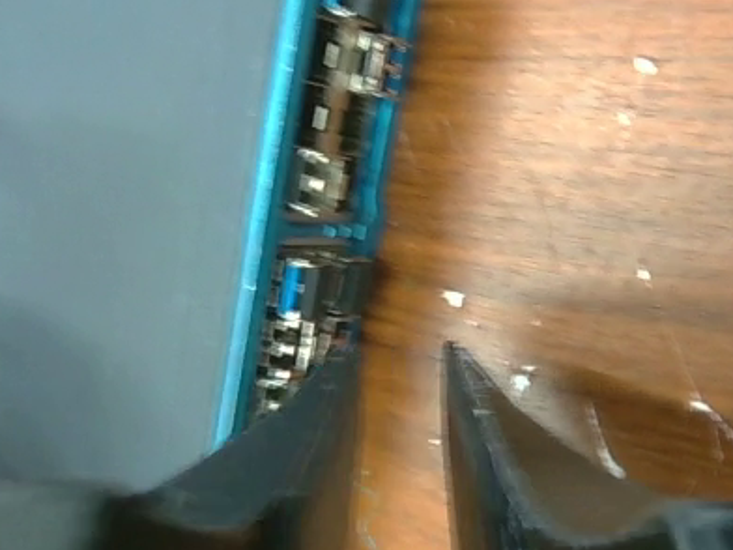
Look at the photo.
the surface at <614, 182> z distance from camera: 15.0 centimeters
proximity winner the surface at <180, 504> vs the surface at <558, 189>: The surface at <180, 504>
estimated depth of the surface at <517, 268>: 16.6 centimeters
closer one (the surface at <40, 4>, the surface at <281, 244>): The surface at <281, 244>
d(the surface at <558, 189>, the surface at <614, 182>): 1.3 centimeters
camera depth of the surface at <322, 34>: 15.9 centimeters
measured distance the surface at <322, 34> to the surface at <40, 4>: 10.2 centimeters
